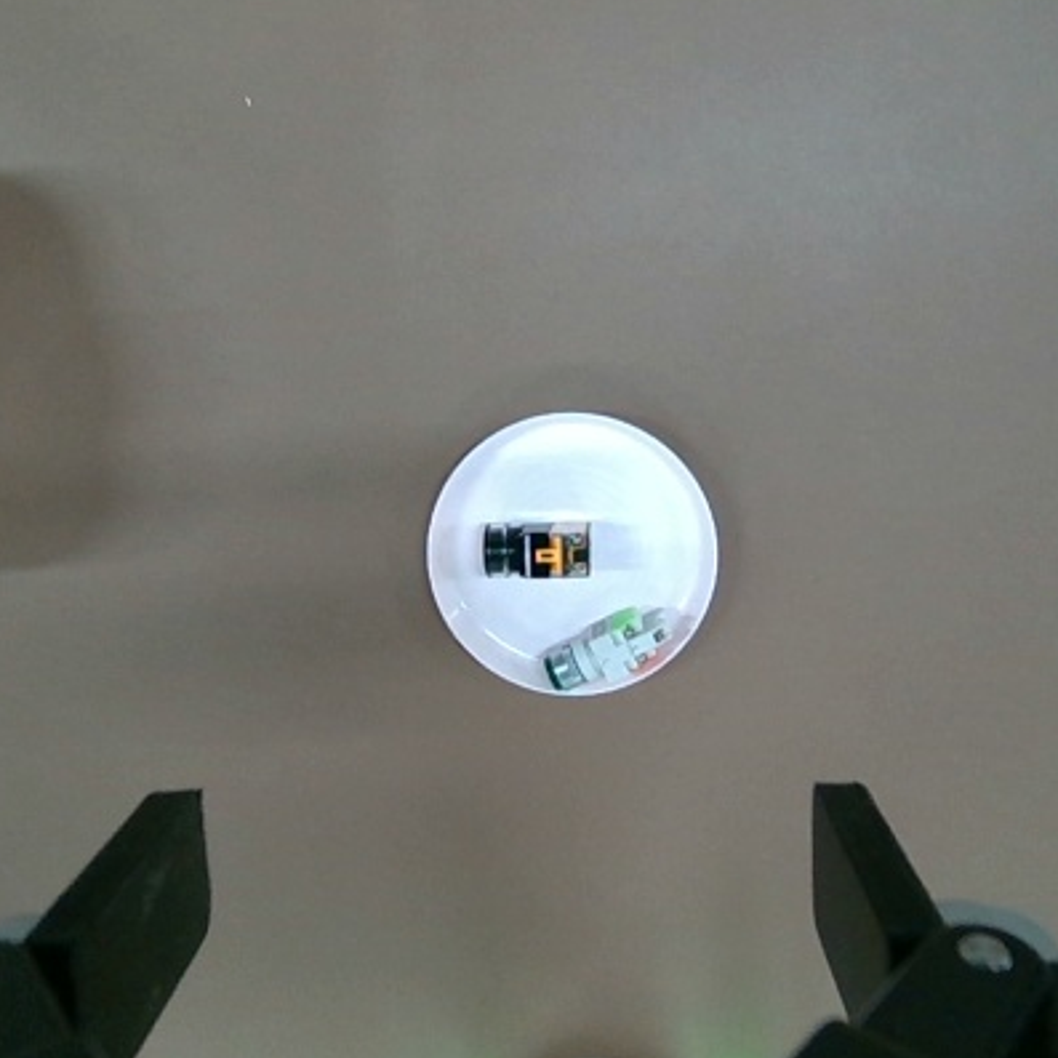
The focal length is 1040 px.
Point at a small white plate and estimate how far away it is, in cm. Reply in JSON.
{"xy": [550, 467], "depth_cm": 66.0}
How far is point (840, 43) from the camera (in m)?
0.628
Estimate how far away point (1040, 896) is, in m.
0.693
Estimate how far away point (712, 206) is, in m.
0.643
